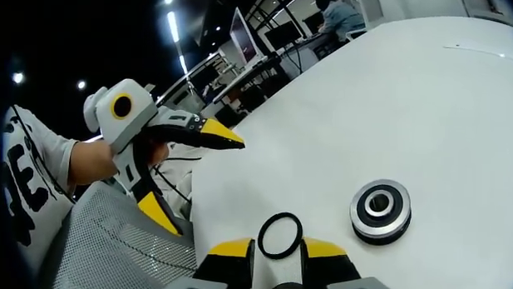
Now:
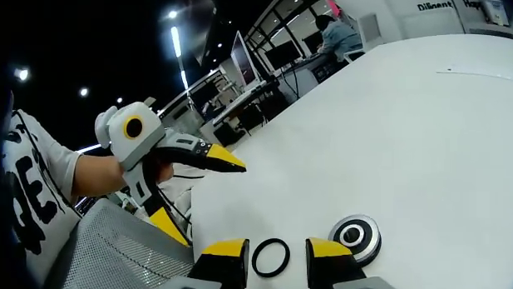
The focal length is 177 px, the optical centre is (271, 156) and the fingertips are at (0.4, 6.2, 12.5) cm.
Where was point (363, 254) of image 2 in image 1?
[394, 227]
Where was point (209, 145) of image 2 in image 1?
[203, 120]
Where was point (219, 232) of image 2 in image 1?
[219, 212]
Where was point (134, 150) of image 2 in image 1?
[123, 130]
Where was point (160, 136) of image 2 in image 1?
[152, 114]
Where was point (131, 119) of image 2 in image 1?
[119, 97]
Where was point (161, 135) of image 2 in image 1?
[153, 113]
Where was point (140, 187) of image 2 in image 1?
[130, 171]
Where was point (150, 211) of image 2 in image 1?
[139, 197]
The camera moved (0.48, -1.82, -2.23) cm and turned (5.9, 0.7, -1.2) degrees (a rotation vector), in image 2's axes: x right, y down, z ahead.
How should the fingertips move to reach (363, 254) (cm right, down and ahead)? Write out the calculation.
Same point in image 1: (394, 227)
Lens distortion: too large to triangulate
Depth ≈ 9.9 cm
Right of the camera ≈ 6.5 cm
Down from the camera ≈ 7.0 cm
Offset = (right, down, depth) - fingertips = (6.5, 7.0, 9.9) - (0.4, 6.2, 12.5) = (6.1, 0.8, -2.6) cm
Would closing now pinch that exact spot? no
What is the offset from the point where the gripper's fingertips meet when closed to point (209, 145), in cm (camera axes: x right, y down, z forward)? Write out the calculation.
Same point in image 1: (203, 120)
Lens distortion: too large to triangulate
Depth ≈ 20.3 cm
Right of the camera ≈ -7.6 cm
Down from the camera ≈ -1.4 cm
Offset = (right, down, depth) - fingertips = (-7.6, -1.4, 20.3) - (0.4, 6.2, 12.5) = (-8.0, -7.6, 7.8) cm
Would closing now pinch that exact spot? no
